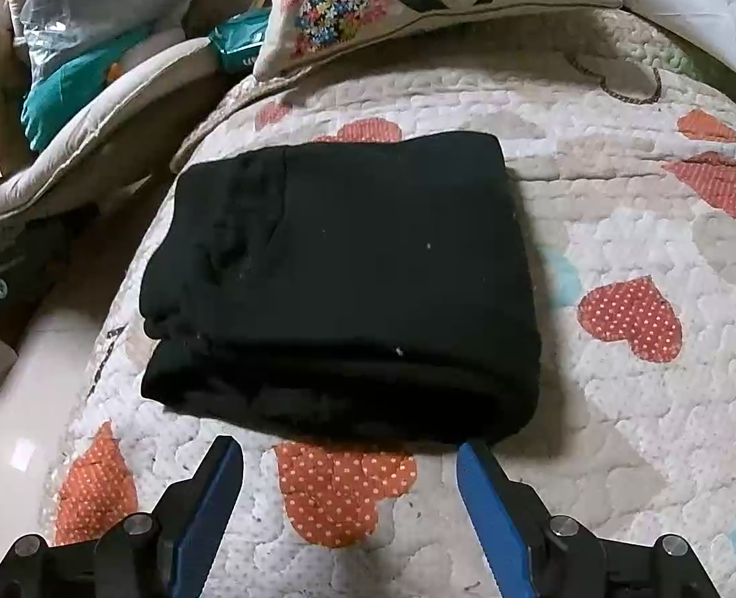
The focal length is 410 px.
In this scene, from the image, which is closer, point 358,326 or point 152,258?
point 358,326

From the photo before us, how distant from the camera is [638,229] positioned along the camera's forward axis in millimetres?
222

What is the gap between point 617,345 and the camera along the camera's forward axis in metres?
0.180

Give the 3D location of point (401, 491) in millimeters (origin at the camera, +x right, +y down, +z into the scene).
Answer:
(14, 79, 154)

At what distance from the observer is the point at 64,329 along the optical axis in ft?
2.687

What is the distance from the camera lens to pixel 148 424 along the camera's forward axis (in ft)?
0.624

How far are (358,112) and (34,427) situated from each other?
88.5 centimetres

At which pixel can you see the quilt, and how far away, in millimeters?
(652, 444), 145 millimeters

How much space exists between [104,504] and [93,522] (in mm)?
14

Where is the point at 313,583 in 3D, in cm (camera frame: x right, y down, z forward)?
(-2.1, 11.2, 13.2)

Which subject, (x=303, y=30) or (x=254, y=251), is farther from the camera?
(x=303, y=30)

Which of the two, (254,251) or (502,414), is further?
(254,251)

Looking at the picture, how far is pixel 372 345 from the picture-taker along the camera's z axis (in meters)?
0.140

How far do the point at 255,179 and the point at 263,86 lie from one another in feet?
1.015

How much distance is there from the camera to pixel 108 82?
0.478 meters

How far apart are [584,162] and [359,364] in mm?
244

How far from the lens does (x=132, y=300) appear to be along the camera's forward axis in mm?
273

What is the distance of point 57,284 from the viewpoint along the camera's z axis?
964 mm
